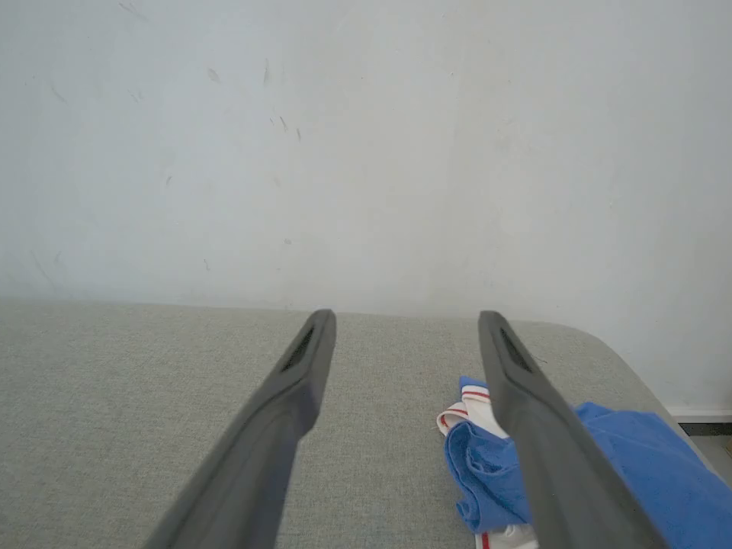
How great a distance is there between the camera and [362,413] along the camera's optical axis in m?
0.32

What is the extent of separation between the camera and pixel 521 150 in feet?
1.58

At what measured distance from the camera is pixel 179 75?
0.47 metres

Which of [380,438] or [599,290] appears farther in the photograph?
[599,290]

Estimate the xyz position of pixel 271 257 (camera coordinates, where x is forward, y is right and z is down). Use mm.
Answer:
(585, -140, -26)

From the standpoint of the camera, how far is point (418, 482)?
26.8 centimetres

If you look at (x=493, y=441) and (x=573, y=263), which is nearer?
(x=493, y=441)

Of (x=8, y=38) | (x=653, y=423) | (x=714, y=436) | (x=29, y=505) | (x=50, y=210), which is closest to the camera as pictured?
(x=29, y=505)

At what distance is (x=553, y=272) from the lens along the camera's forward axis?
22.24 inches

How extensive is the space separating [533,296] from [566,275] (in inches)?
2.37

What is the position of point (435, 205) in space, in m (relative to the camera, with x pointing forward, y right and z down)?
(0.528, 0.099, -0.098)

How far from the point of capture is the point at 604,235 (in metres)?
0.53

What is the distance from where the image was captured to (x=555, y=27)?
41.1 centimetres

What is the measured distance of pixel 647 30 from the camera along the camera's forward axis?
402mm

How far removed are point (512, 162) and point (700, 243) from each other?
1.110ft

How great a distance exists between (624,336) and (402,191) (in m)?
0.47

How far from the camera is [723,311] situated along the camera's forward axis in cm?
57.5

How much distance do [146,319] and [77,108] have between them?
0.944 feet

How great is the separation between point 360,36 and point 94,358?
0.44m

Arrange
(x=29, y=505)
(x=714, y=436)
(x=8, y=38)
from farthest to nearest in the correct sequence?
(x=714, y=436) → (x=8, y=38) → (x=29, y=505)

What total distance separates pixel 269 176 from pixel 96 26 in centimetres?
24.9

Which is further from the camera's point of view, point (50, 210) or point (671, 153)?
point (50, 210)

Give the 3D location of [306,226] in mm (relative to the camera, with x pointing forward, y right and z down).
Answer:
(558, -86, -69)
